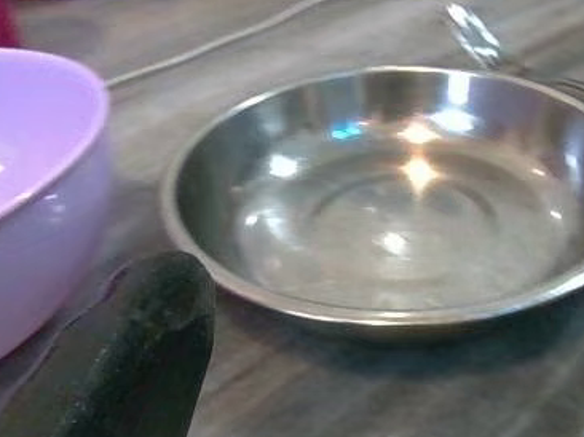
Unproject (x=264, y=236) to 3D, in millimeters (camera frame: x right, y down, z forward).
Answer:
(-9, 6, 226)

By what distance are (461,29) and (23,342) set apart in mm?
310

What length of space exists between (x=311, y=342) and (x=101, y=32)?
1.075 feet

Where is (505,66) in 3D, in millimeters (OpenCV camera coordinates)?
(115, -83, 344)

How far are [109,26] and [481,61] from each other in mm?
252

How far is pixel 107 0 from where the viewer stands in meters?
0.506

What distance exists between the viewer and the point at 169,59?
39.7 cm

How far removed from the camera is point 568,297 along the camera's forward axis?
0.193 m

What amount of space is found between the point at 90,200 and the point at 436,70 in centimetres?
15.4

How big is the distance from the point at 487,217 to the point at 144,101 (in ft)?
0.655

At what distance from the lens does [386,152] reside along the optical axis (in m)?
0.264

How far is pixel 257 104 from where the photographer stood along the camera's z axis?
0.850 feet

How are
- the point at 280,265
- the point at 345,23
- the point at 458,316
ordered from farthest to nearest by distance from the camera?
the point at 345,23 > the point at 280,265 > the point at 458,316

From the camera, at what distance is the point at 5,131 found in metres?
0.231

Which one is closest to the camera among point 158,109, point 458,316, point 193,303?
point 193,303

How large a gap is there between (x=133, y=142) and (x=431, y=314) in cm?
19.4

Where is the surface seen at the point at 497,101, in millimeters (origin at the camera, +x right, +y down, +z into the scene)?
(84, -48, 259)

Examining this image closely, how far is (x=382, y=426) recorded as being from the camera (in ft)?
0.544

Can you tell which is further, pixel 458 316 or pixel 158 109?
pixel 158 109

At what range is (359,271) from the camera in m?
0.216

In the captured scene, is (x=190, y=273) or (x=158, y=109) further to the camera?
(x=158, y=109)

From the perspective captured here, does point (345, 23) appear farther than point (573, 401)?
Yes

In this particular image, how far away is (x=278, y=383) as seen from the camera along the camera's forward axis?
0.182m
